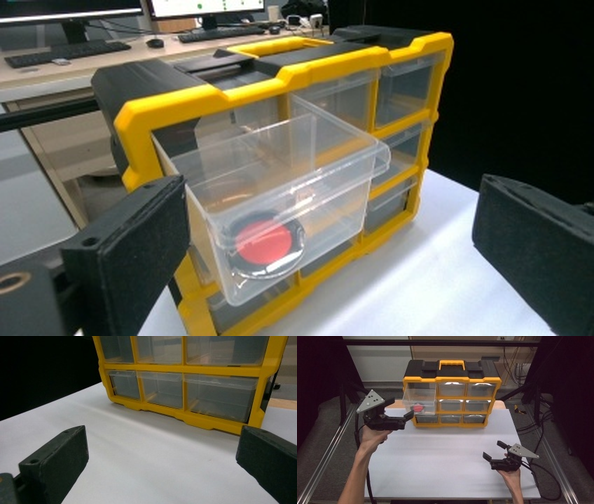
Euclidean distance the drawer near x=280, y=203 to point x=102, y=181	2025 mm
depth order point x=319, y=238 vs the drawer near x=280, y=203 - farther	Point x=319, y=238
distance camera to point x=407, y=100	409 mm
